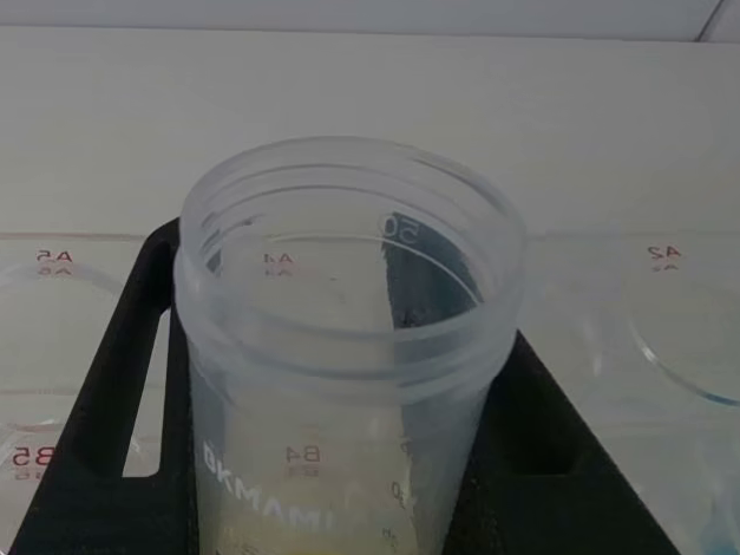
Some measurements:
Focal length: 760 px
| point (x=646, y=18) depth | 377 mm |
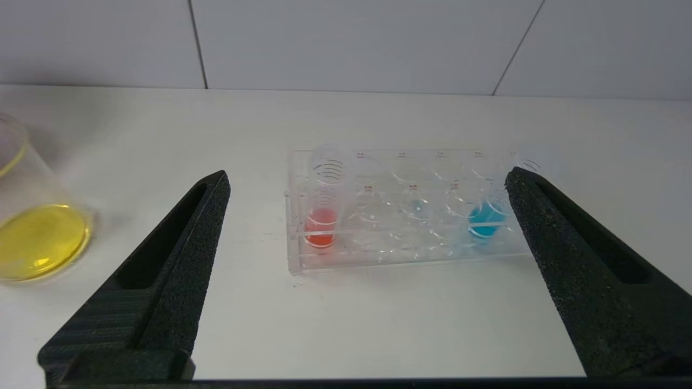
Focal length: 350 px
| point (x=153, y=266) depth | 79 mm |
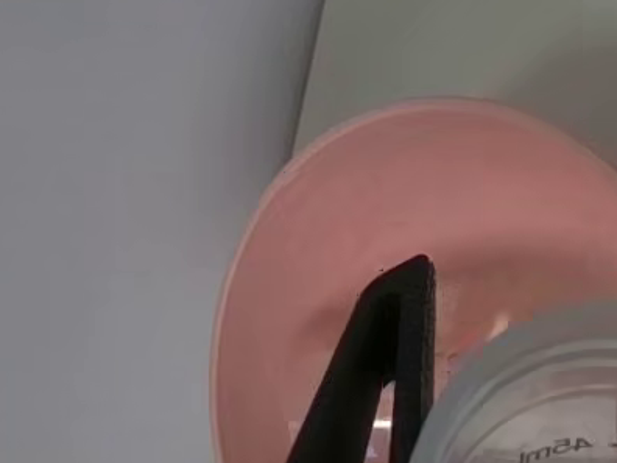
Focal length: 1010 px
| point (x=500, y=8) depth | 297 mm |
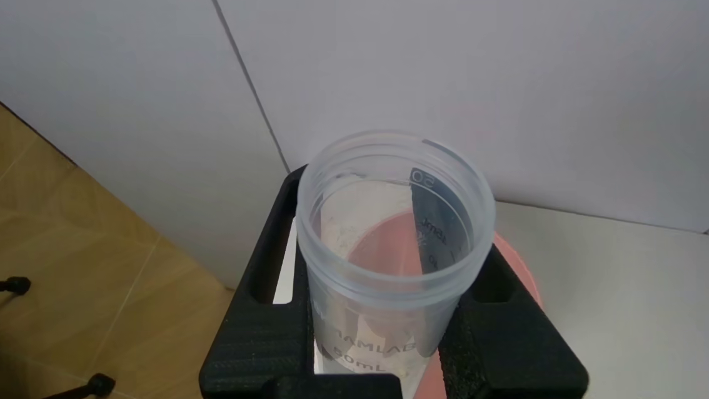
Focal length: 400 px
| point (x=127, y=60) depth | 355 mm |
